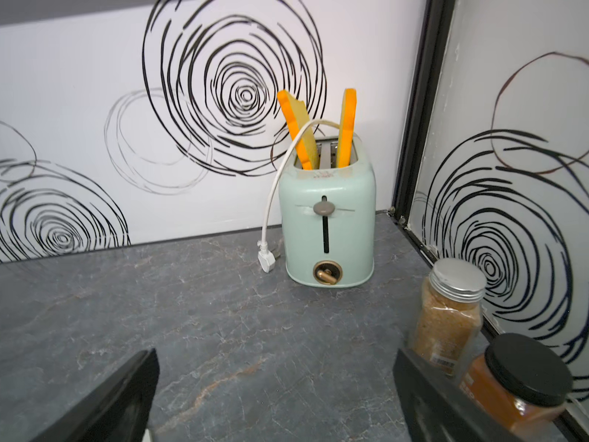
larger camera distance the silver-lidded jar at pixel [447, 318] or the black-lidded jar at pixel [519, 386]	the silver-lidded jar
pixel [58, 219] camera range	0.500 m
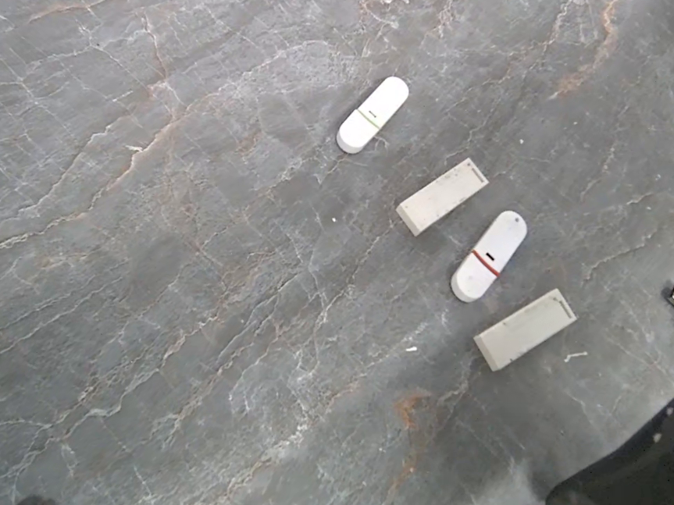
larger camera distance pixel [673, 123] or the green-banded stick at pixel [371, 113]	pixel [673, 123]
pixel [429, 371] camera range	0.262 m
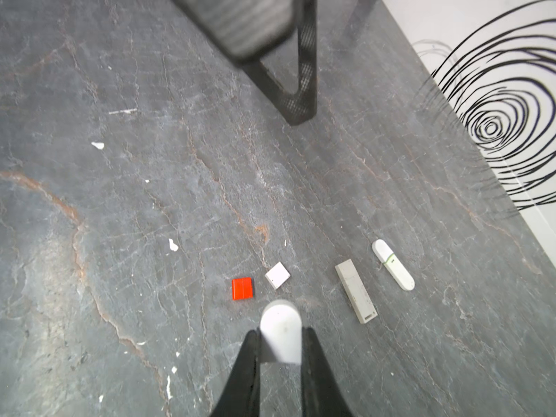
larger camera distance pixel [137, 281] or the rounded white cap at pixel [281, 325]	pixel [137, 281]
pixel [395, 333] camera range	0.235 m
